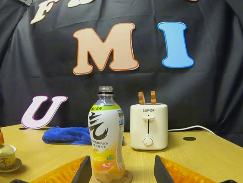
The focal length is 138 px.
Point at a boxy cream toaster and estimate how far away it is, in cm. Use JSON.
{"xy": [148, 126], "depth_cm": 42.7}
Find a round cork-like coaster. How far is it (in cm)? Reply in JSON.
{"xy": [111, 182], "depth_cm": 22.8}
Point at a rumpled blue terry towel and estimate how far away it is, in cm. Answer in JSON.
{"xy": [65, 135], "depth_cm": 46.9}
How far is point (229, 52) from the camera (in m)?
0.544
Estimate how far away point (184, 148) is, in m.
0.419
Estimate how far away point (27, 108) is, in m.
0.877
